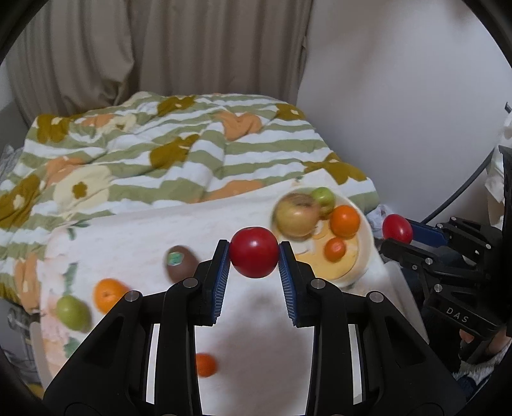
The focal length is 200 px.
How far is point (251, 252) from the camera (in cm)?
10.6
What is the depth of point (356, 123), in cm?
83.6
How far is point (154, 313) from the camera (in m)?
0.06
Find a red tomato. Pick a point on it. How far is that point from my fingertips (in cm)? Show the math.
Where the fingertips would meet: pixel (254, 247), depth ≈ 13.1 cm
Red tomato: pixel (254, 252), depth ≈ 10.6 cm
Ahead = object depth − fingertip depth = 10.6 − 13.1 = -2.5 cm
Right of the fingertips ≈ 0.0 cm
Down from the fingertips ≈ -0.4 cm
Total distance = √(ahead² + right² + down²) = √((-2.5)² + 0.0² + (-0.4)²) = 2.5 cm
